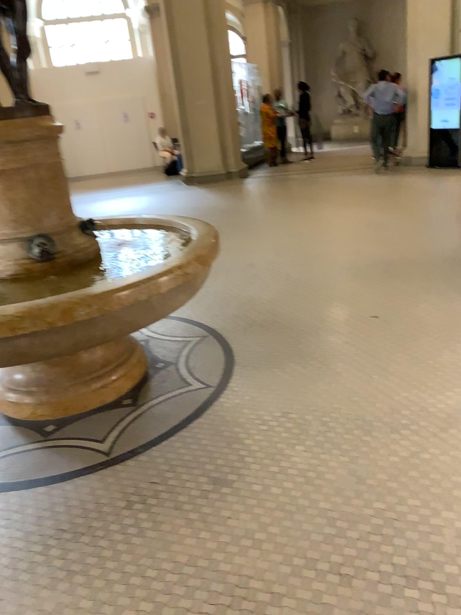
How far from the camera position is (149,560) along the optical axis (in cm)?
179

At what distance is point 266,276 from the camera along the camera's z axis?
14.8ft

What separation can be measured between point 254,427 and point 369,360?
870 millimetres

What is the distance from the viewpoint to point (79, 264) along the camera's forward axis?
2.71 m

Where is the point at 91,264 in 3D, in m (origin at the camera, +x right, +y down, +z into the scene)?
(-0.75, -0.22, 2.73)

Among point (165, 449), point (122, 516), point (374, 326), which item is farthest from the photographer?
point (374, 326)

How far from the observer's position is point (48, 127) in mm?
2531

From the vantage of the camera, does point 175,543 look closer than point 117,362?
Yes

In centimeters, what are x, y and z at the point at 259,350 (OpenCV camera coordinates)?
(17, 28, 319)

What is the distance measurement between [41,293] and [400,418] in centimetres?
184

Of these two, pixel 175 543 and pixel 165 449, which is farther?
pixel 165 449

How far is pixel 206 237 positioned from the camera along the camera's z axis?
2.76m

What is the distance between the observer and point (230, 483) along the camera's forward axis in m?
2.11

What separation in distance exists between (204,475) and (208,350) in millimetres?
1186

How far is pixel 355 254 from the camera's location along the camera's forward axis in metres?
4.84

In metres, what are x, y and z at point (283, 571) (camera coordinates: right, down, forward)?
(0.17, 0.87, 1.68)

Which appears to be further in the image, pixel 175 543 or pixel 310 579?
pixel 175 543

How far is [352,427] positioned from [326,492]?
440mm

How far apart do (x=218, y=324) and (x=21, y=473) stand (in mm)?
1700

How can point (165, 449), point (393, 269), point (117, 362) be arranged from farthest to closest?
point (393, 269)
point (117, 362)
point (165, 449)

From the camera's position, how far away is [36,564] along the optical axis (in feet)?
6.00

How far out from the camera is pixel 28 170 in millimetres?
2521

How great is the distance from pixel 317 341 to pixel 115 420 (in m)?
1.33
